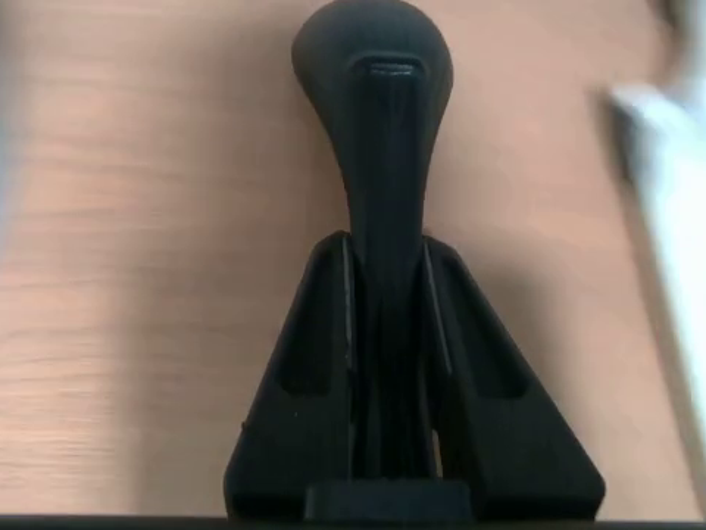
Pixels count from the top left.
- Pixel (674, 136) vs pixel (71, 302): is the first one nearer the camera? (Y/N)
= N
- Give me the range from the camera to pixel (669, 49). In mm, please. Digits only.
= 170
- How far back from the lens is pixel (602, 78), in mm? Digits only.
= 165
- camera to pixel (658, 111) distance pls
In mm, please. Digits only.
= 163
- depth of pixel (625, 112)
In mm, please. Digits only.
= 162
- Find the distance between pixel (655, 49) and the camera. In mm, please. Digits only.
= 169
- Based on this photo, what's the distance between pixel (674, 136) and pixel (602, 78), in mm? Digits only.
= 31
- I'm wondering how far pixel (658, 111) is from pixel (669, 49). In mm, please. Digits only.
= 27
